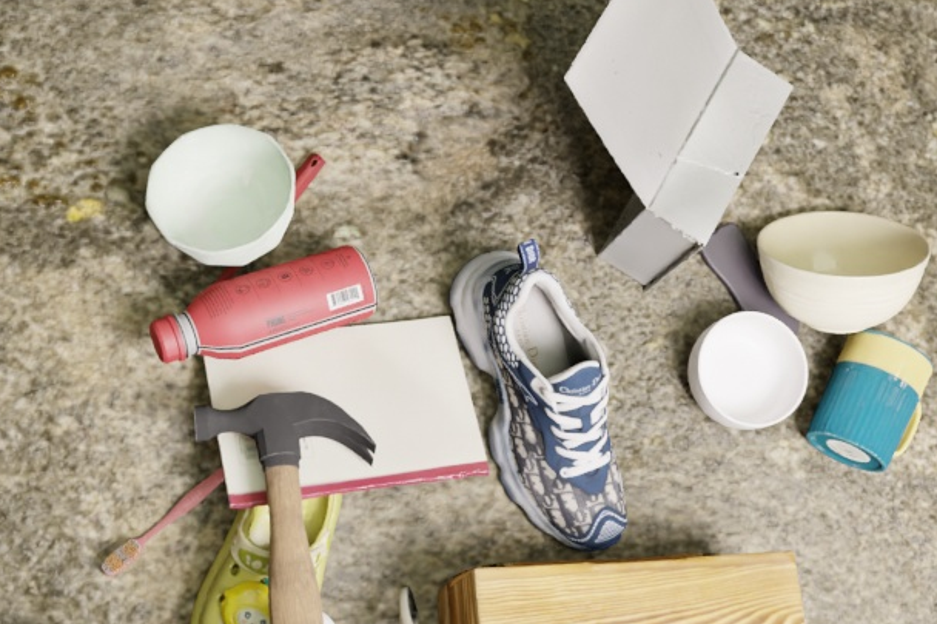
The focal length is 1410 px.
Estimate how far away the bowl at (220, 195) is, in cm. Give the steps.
Edges: (145, 196), (296, 196)
Physical span parallel to the image plane ≈ 12.0 cm
Span in the image = 296 − 145 = 151 px
Distance = focal length × physical span ÷ span in the image = 1410 × 12.0 ÷ 151 = 112.1 cm
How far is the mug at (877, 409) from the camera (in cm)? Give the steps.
Edges: (898, 338), (848, 465)
Physical span parallel to the image plane ≈ 12.5 cm
Span in the image = √((898 − 848)² + (465 − 338)²) = 136 px
Distance = focal length × physical span ÷ span in the image = 1410 × 12.5 ÷ 136 = 129.6 cm
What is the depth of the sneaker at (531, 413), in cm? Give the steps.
Edges: (505, 250), (588, 549)
Physical span parallel to the image plane ≈ 25.5 cm
Span in the image = √((588 − 505)² + (549 − 250)²) = 310 px
Distance = focal length × physical span ÷ span in the image = 1410 × 25.5 ÷ 310 = 116.0 cm
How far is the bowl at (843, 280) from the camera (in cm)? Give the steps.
Edges: (757, 256), (930, 256)
Physical span parallel to the image plane ≈ 15.5 cm
Span in the image = 930 − 757 = 173 px
Distance = focal length × physical span ÷ span in the image = 1410 × 15.5 ÷ 173 = 126.3 cm
